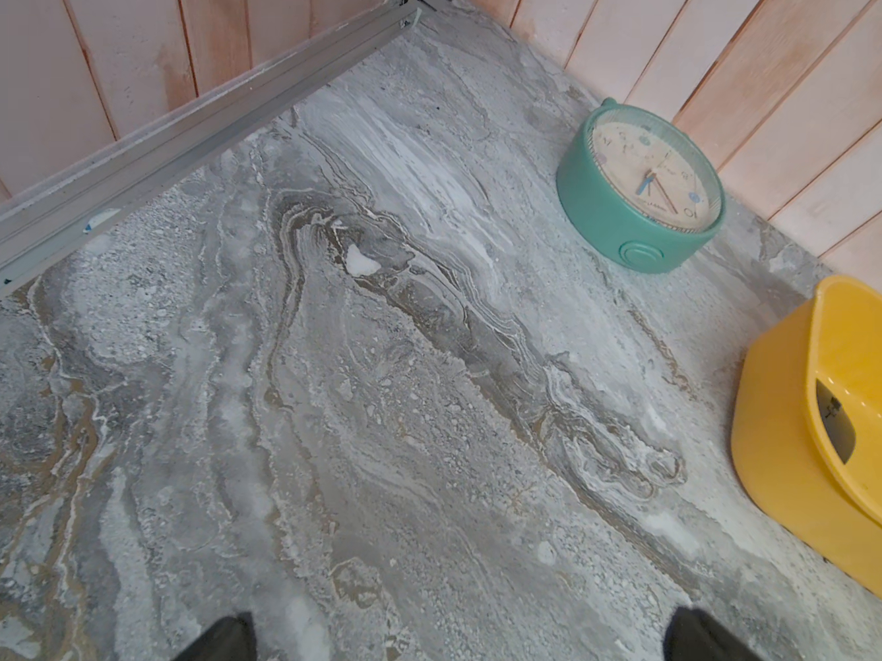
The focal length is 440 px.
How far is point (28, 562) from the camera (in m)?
0.158
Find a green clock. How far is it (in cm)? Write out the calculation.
Position in the image: (637, 179)
Edges: (578, 130), (697, 249)
Size in the image = √((697 − 578)² + (249 − 130)²) = 168 px
True size ≈ 11.3 cm
Depth = focal length × true size ÷ size in the image = 440 × 11.3 ÷ 168 = 29.6 cm
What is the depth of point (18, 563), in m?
0.157
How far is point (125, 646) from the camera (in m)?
0.157
